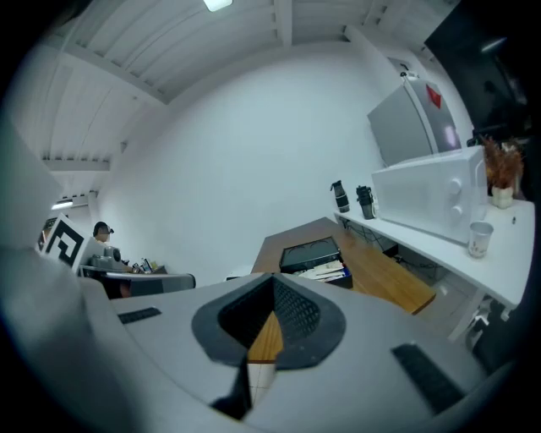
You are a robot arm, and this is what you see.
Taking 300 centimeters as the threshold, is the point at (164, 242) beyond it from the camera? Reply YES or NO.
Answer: NO.
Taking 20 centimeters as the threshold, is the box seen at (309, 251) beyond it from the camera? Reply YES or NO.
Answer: YES.
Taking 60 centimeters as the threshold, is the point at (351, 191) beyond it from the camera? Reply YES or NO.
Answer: YES.
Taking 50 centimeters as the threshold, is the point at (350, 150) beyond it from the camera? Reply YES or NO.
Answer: YES.
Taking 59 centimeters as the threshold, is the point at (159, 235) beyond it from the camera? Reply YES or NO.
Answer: YES.
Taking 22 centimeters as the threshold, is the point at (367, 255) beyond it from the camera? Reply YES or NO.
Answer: YES.
